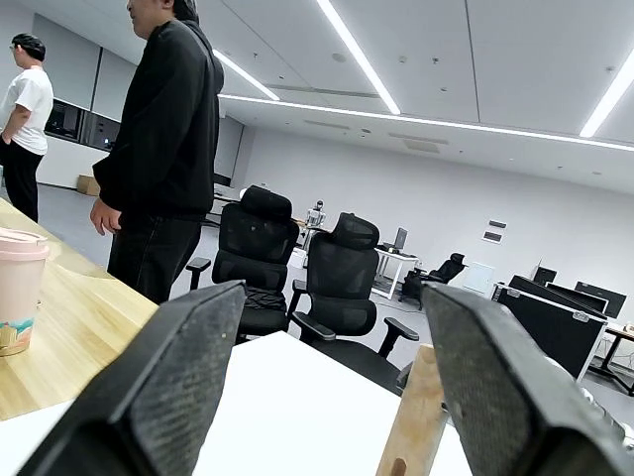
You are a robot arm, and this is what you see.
[INFO] the person located at (163, 150) distance from lens (cm): 87.7
[INFO] line length the person located at (163, 150) to the surface at (187, 87) (cm): 19.5
[INFO] the surface at (185, 326) or the surface at (17, 257) in front: surface at (185, 326)
[INFO] direct distance the surface at (17, 257)–the surface at (444, 326) (cm): 58.3
[INFO] straight-line distance the surface at (185, 326) to the surface at (313, 256) (cm): 139.0
